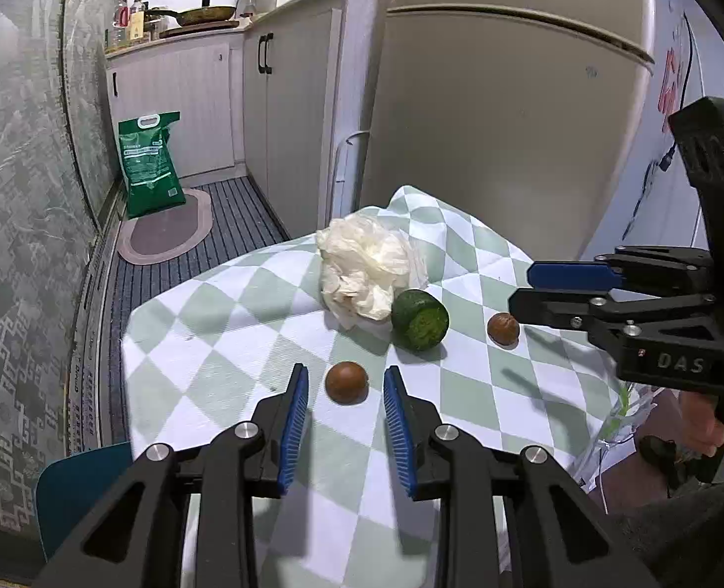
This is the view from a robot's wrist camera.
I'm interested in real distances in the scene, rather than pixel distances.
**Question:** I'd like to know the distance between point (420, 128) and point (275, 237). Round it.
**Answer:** Approximately 68 cm

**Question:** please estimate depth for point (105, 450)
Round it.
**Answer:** Approximately 21 cm

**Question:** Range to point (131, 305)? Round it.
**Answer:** Approximately 67 cm

